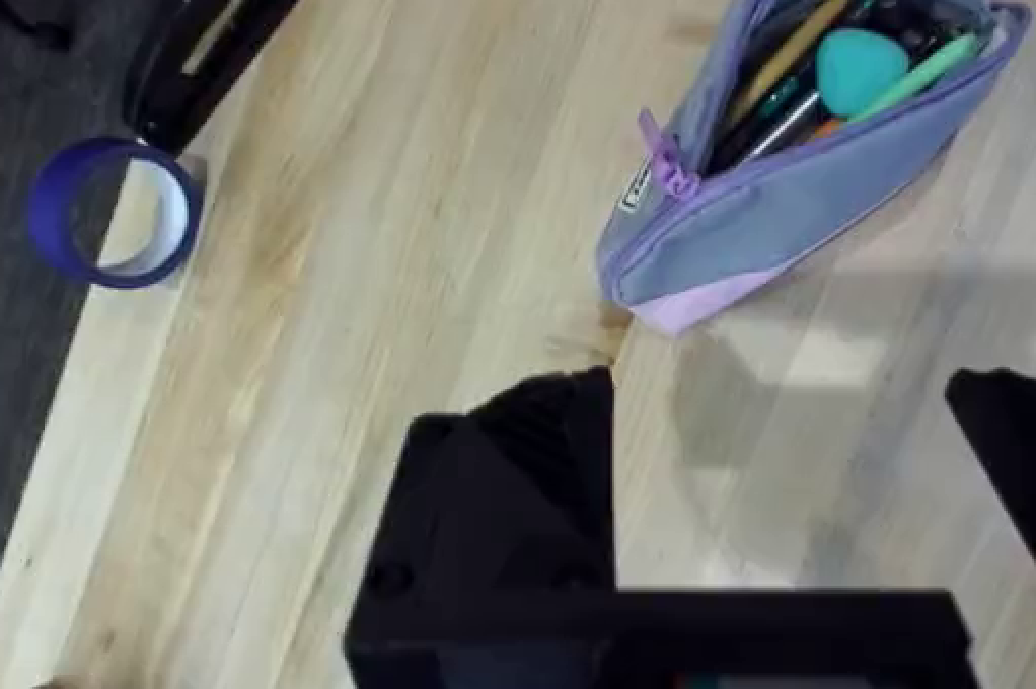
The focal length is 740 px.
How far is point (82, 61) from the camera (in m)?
1.82
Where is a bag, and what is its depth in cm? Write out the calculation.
Pixel: (704, 236)
Edges: (704, 67), (882, 201)
Size in pixels = sqrt((882 - 704)**2 + (201 - 67)**2) = 223 px
Physical size ~ 10.0 cm
Depth = focal length * physical size / size in pixels = 740 * 10.0 / 223 = 33.2 cm
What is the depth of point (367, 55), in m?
0.48
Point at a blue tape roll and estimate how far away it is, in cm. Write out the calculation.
Pixel: (104, 150)
Edges: (91, 282), (138, 142)
Size in pixels = sqrt((138 - 91)**2 + (282 - 142)**2) = 148 px
Physical size ~ 9.4 cm
Depth = focal length * physical size / size in pixels = 740 * 9.4 / 148 = 47.0 cm
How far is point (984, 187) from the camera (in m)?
0.37
